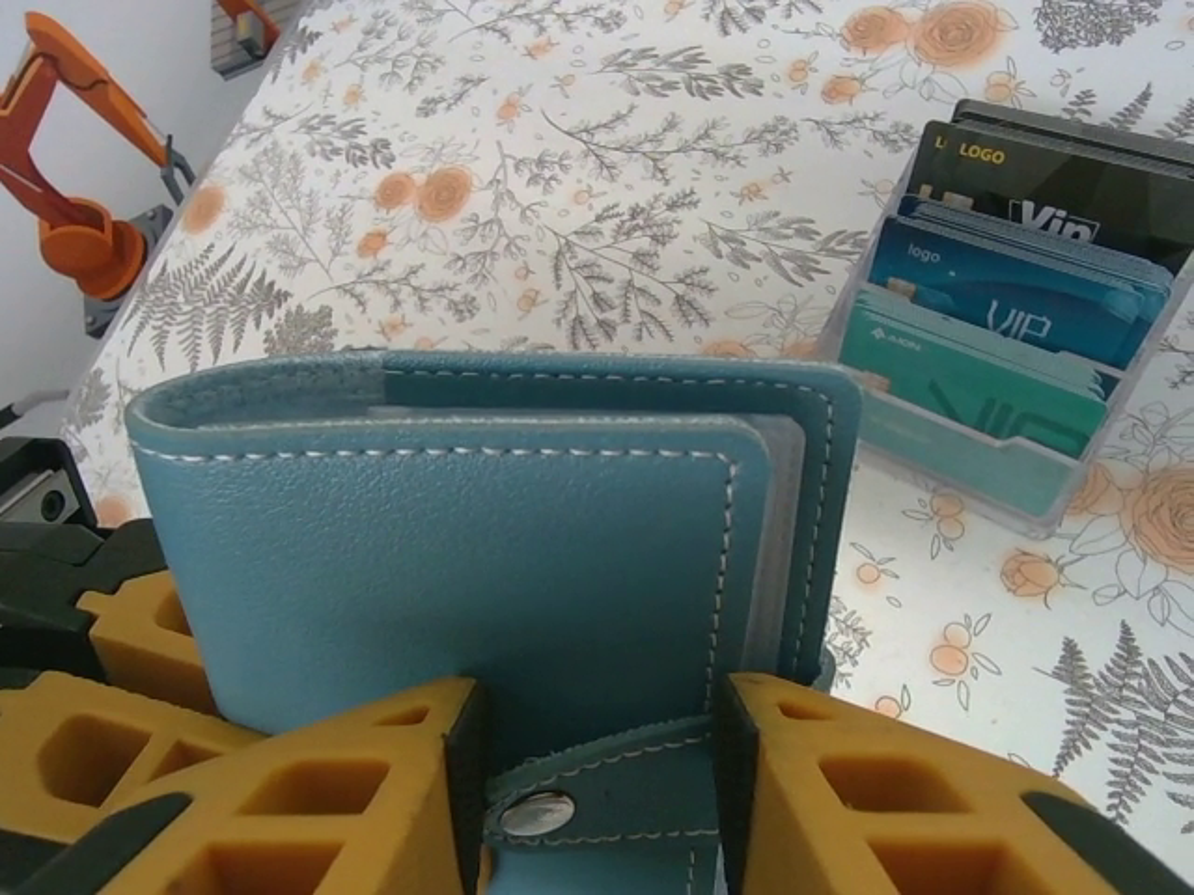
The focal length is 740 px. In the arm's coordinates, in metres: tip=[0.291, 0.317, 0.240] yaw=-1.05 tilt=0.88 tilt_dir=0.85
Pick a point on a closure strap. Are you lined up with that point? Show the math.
Closure strap: at (616, 780)
Spot straight below the gripper: (603, 713)
Offset right in the picture: about 0.000 m
Offset up in the picture: about -0.007 m
Picture right, in the arm's axes = (cos(yaw), sin(yaw)) = (cos(-1.05), sin(-1.05)) = (0.498, -0.867)
Picture up, in the arm's axes = (-sin(yaw), cos(yaw)) = (0.867, 0.498)
Move = offset right * picture right + offset up * picture up = 0.000 * (0.498, -0.867) + (-0.007) * (0.867, 0.498) = (-0.006, -0.003) m
Goal = tip + move = (0.291, 0.317) + (-0.006, -0.003) = (0.285, 0.314) m
Distance to move = sqrt((-0.006)^2 + (-0.003)^2) = 0.007 m
Lined up (within 0.02 m)? 0.007 < 0.02, so yes
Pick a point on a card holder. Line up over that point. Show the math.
Card holder: at (469, 562)
Spot straight below the gripper: (603, 713)
Offset right in the picture: about -0.005 m
Offset up in the picture: about 0.016 m
Picture right, in the arm's axes = (cos(yaw), sin(yaw)) = (cos(-1.05), sin(-1.05)) = (0.498, -0.867)
Picture up, in the arm's axes = (-sin(yaw), cos(yaw)) = (0.867, 0.498)
Move = offset right * picture right + offset up * picture up = -0.005 * (0.498, -0.867) + 0.016 * (0.867, 0.498) = (0.011, 0.012) m
Goal = tip + move = (0.291, 0.317) + (0.011, 0.012) = (0.302, 0.329) m
Distance to move = sqrt(0.011^2 + 0.012^2) = 0.016 m
Already lined up (within 0.02 m)? 0.016 < 0.02, so yes
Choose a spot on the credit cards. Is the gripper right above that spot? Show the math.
Credit cards: at (1017, 308)
Spot straight below the gripper: (603, 713)
Offset right in the picture: about 0.091 m
Offset up in the picture: about 0.137 m
Picture right, in the arm's axes = (cos(yaw), sin(yaw)) = (cos(-1.05), sin(-1.05)) = (0.498, -0.867)
Picture up, in the arm's axes = (-sin(yaw), cos(yaw)) = (0.867, 0.498)
Move = offset right * picture right + offset up * picture up = 0.091 * (0.498, -0.867) + 0.137 * (0.867, 0.498) = (0.164, -0.011) m
Goal = tip + move = (0.291, 0.317) + (0.164, -0.011) = (0.455, 0.306) m
Distance to move = sqrt(0.164^2 + (-0.011)^2) = 0.164 m
Lined up (within 0.02 m)? 0.164 >= 0.02, so no
